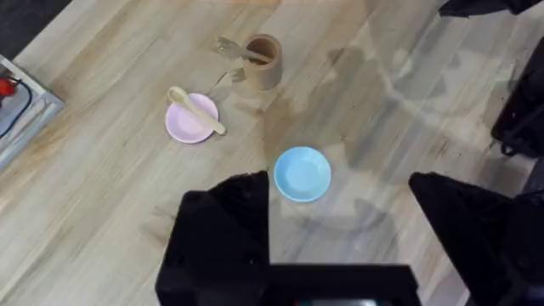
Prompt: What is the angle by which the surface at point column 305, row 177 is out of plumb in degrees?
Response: roughly 89°

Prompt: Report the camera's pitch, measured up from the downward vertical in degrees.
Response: roughly 17°

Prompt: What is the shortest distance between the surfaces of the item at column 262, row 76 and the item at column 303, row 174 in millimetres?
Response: roughly 99 mm

